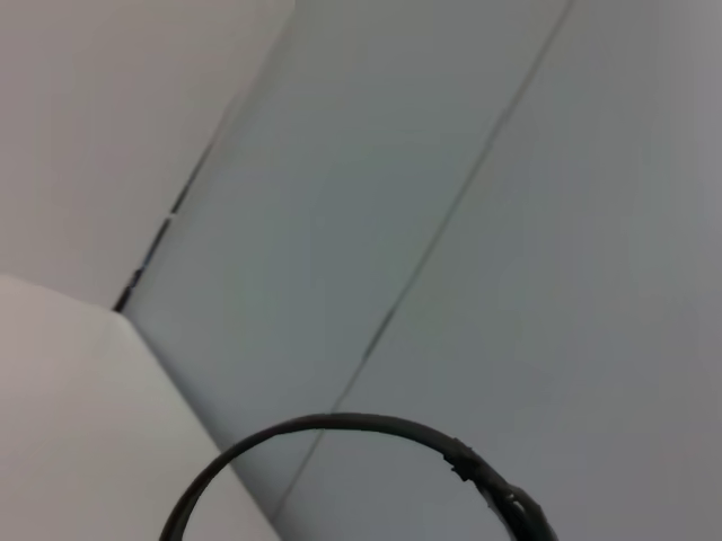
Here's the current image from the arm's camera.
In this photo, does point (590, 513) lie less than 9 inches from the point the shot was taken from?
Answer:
no
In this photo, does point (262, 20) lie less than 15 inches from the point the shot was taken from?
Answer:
no
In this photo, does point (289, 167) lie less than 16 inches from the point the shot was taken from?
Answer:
no
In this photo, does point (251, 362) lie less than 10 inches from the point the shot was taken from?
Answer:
no
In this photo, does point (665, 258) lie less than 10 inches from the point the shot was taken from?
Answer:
no
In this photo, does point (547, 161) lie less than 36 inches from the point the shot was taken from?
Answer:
yes
